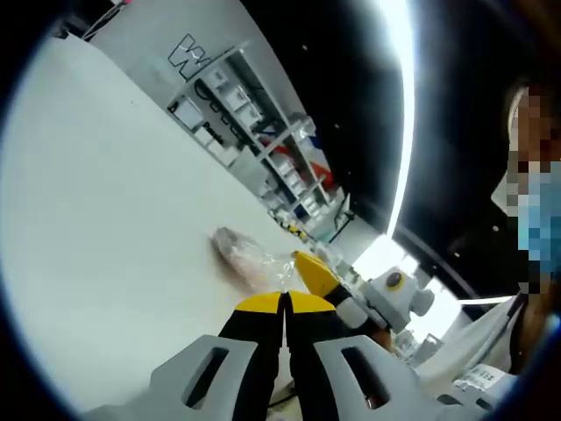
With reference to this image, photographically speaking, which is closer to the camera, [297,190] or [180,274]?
[180,274]

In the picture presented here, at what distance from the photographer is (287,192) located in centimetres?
411.4

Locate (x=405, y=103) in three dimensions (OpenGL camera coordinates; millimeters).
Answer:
(1267, 1109, -1387)

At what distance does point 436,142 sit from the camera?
1.707 metres

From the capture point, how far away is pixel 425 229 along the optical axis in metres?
3.281

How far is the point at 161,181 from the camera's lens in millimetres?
195

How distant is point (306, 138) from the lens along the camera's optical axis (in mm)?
3291

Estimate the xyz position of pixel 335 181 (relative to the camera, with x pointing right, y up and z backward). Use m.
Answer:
(1.467, 0.792, -5.097)

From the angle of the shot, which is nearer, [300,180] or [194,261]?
[194,261]

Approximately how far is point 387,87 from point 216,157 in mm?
2445

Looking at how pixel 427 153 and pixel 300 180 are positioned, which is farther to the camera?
pixel 300 180

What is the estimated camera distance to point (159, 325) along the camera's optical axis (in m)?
0.061

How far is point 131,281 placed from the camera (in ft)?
0.216

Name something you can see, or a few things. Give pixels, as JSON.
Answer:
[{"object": "white desk", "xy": [106, 219]}, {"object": "resealable bag", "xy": [242, 257]}]

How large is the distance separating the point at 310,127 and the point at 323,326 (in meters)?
3.339

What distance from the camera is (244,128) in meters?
2.205

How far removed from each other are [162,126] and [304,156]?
3.076 m

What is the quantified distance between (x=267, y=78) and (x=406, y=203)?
353.7 cm
